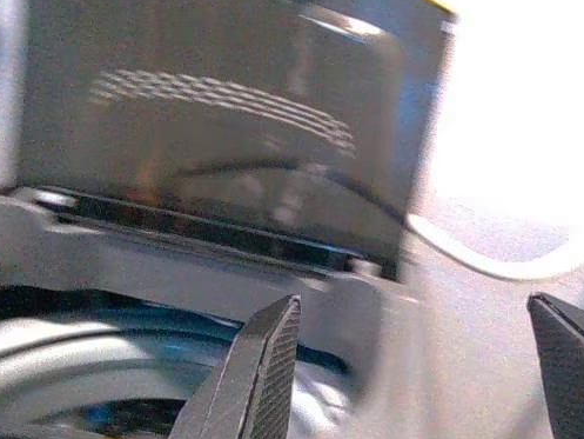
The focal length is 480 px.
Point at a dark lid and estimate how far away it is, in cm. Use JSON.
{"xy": [261, 100], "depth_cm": 47.8}
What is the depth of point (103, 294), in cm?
51.7
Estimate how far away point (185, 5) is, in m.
0.465
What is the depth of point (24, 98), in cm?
49.8
